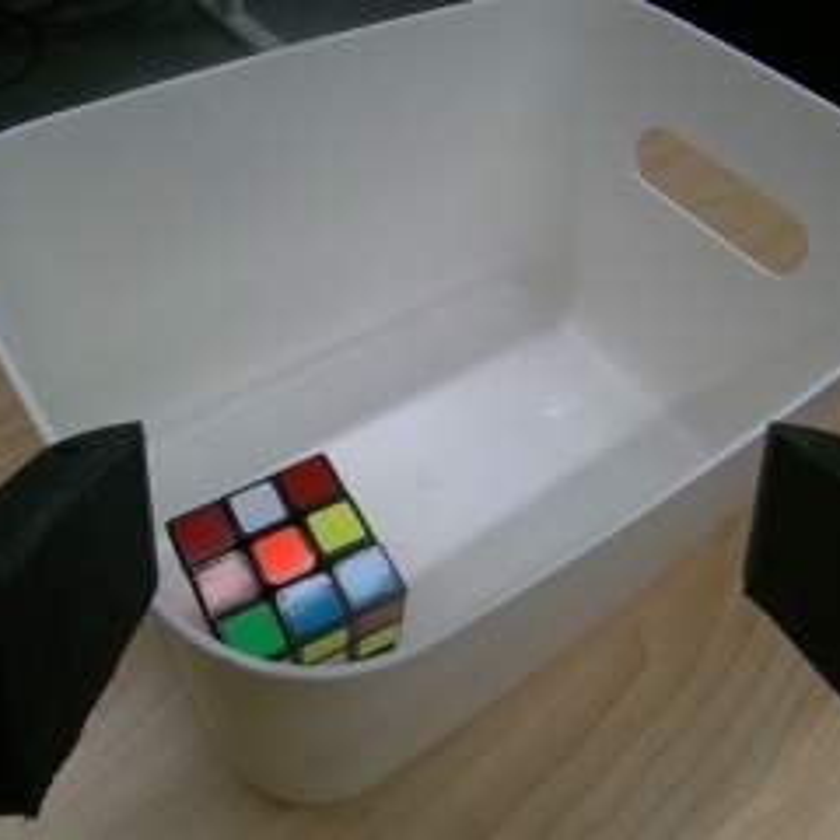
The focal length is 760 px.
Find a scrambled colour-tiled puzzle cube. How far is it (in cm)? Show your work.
Position in the image: (295, 575)
Endpoints: (204, 618), (377, 540)
Apparent span = sqrt((377 - 204)**2 + (618 - 540)**2) = 190 px
True span ~ 5.6 cm
Distance from the camera = focal length * true span / apparent span = 760 * 5.6 / 190 = 22.4 cm
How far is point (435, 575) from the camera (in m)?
0.30
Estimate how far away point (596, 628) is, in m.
0.29
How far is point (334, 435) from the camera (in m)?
0.33
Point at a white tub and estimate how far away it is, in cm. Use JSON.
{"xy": [334, 250], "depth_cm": 31.3}
